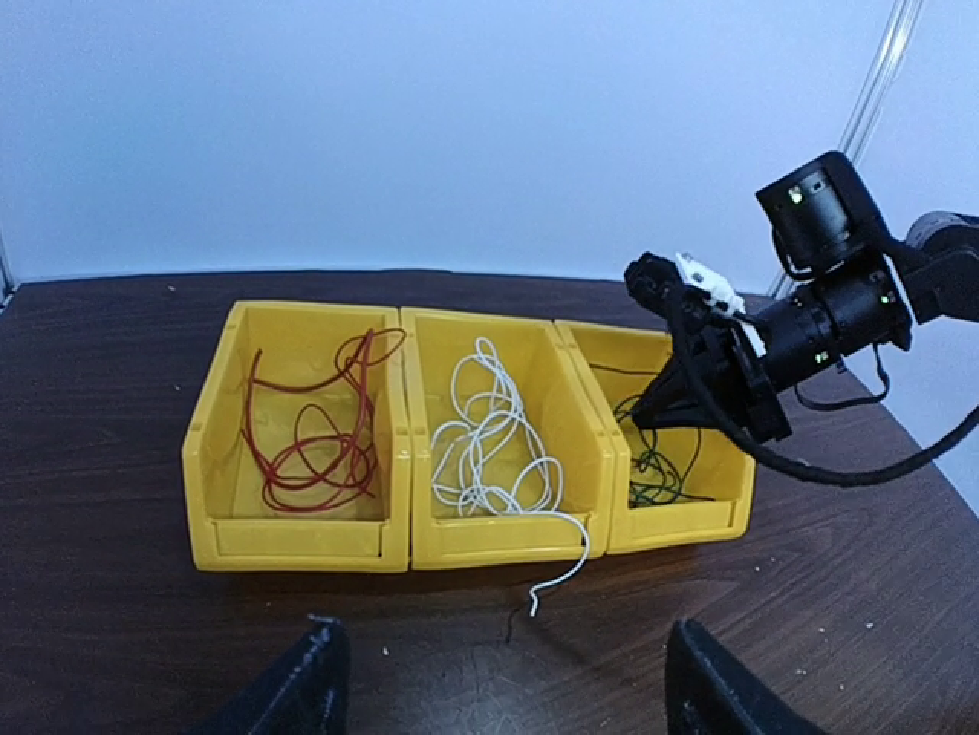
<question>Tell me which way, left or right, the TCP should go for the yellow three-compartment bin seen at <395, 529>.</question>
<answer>Left.</answer>
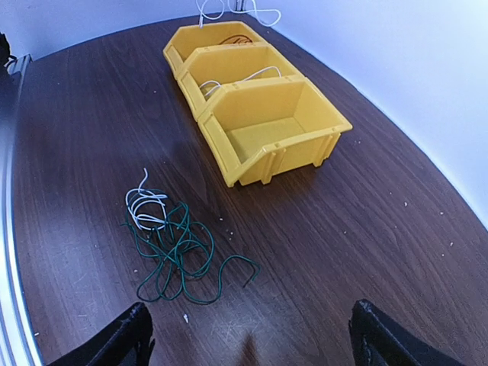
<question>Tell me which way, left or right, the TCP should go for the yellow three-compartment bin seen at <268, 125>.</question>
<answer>Right.</answer>
